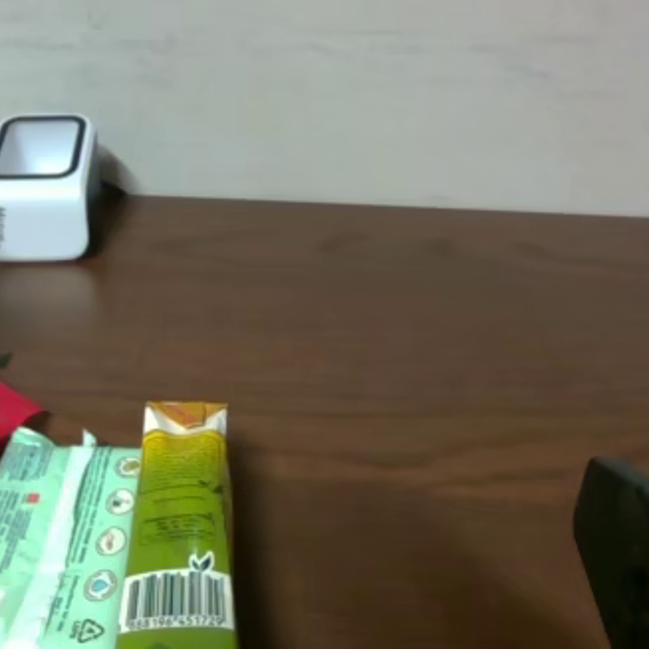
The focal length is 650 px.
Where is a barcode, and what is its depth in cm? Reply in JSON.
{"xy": [181, 598], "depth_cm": 20.2}
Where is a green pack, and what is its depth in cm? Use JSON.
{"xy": [28, 596], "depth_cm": 24.2}
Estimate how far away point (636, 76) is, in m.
0.521
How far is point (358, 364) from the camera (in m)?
0.399
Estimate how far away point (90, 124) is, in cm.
54.2
